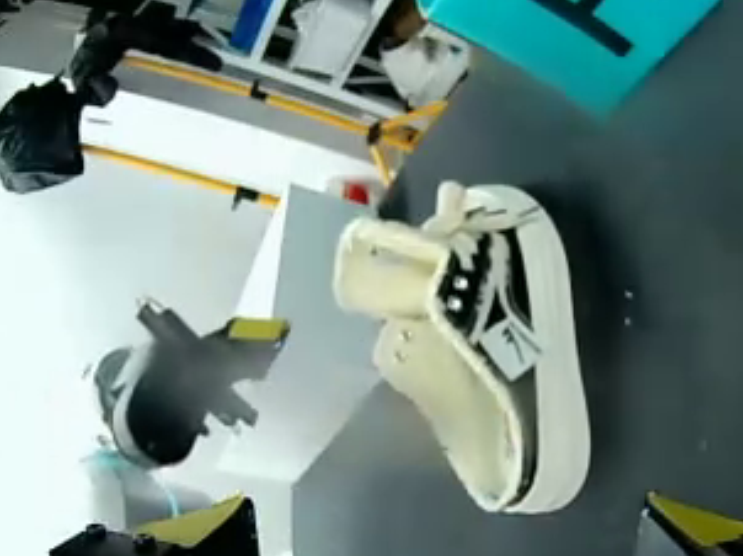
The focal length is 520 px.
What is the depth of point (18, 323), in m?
1.360
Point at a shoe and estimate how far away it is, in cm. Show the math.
Pixel: (466, 293)
Opposite edges: (423, 226), (580, 487)
Span in the image = sqrt((580 - 423)^2 + (487 - 226)^2) = 305 px
Real span ≈ 19.0 cm
Distance from the camera = focal length * real span / span in the image = 520 * 19.0 / 305 = 32.4 cm
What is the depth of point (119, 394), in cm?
38.5
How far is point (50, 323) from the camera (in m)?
1.429
